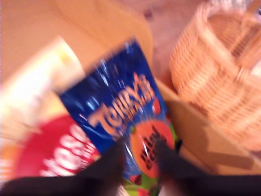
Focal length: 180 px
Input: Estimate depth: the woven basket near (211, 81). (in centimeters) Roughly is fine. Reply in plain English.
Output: From the viewpoint of this photo, the woven basket near (211, 81) is 23 cm away.
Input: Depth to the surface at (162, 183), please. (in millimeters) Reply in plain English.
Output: The camera sees the surface at (162, 183) at a depth of 98 mm.
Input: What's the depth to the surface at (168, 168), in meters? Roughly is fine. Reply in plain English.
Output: The surface at (168, 168) has a depth from the camera of 0.09 m.
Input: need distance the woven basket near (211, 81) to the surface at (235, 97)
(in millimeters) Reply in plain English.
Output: The distance separating the woven basket near (211, 81) and the surface at (235, 97) is roughly 33 mm.
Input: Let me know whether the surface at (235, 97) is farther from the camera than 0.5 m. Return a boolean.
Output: False
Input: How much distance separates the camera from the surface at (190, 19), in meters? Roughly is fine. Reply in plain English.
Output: The camera is separated from the surface at (190, 19) by 0.53 m.
